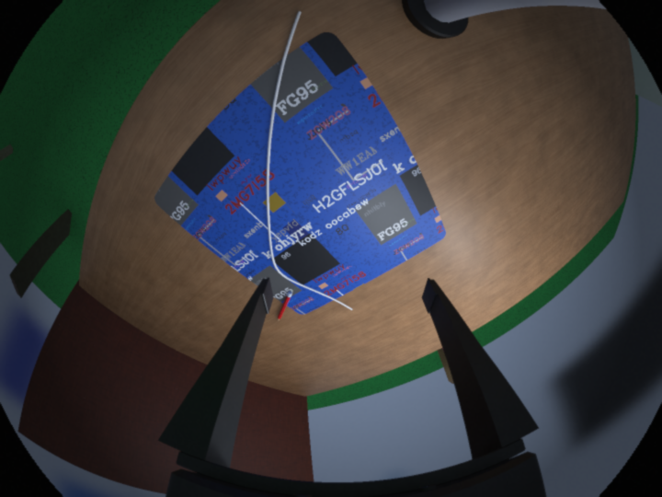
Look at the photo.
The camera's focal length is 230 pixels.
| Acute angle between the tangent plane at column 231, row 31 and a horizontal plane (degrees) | 0 |
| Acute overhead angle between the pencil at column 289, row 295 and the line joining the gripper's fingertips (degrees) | 66 |
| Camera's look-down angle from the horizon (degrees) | 50 |
